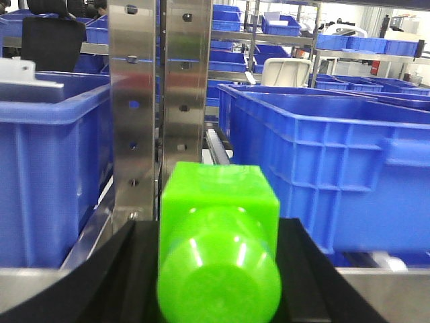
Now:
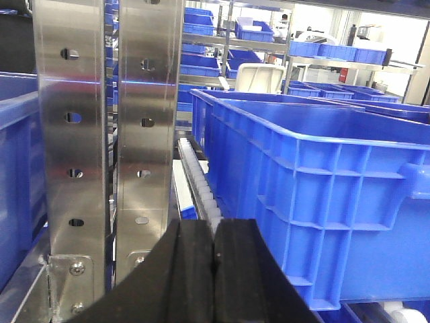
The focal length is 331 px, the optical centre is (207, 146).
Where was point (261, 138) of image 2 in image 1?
[272, 121]
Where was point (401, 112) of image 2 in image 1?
[413, 102]
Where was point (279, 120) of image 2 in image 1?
[295, 109]
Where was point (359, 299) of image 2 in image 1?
[349, 247]
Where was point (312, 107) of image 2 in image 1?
[327, 98]
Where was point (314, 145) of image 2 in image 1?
[309, 123]
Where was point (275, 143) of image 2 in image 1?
[282, 124]
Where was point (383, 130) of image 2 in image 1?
[392, 118]
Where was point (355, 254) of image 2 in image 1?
[345, 210]
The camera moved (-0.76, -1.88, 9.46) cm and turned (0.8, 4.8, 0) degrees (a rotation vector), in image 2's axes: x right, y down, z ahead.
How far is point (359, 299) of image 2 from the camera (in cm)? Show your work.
Match in image 1: (349, 247)
Lens distortion: small
With the camera's turn undone = (349, 247) rotated by (-0.8, -4.8, 0) degrees = (318, 249)
Disparity in y = 249 - 299 = -50 px
Pixels from centre = 249 - 146 = 103 px
Depth = (focal length × move down - pixels from centre × move ahead) / disparity = (331 × (-1.88) - 103 × 9.46) / (-50) = (-622.28 - 974.38) / (-50) = -1596.66 / (-50) = 31.9 cm
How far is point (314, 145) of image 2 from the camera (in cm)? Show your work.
Match in image 1: (309, 123)
Lens distortion: small
With the camera's turn undone = (309, 123) rotated by (-0.8, -4.8, 0) degrees = (279, 128)
Disparity in x = 279 - 314 = -35 px
Pixels from centre = 279 - 207 = 72 px
Depth = (focal length × move right - pixels from centre × move ahead) / disparity = (331 × (-0.76) - 72 × 9.46) / (-35) = (-251.56 - 681.12) / (-35) = -932.68 / (-35) = 26.6 cm
